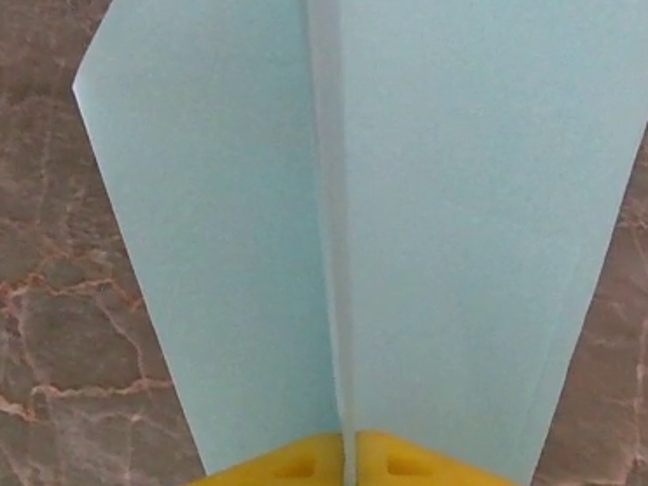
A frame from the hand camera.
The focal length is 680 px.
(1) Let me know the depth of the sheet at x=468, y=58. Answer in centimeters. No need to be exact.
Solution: The sheet at x=468, y=58 sits about 11 centimeters away.
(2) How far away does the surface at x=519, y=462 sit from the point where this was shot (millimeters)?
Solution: Approximately 102 millimeters.
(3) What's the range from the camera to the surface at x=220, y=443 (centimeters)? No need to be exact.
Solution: Roughly 11 centimeters from the viewpoint.
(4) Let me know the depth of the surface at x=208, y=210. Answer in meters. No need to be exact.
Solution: I'd estimate 0.12 meters.
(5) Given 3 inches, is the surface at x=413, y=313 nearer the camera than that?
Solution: No
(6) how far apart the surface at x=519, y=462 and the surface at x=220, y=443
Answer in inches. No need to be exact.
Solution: ~2 inches
